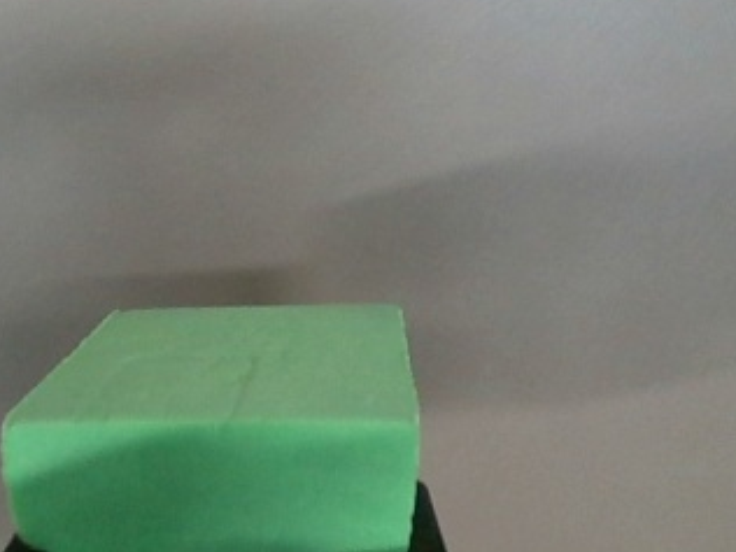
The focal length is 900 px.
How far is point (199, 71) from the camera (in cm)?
23.0
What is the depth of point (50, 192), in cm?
23.8
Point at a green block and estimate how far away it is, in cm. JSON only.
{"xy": [213, 462], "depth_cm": 12.0}
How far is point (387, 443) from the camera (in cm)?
11.9
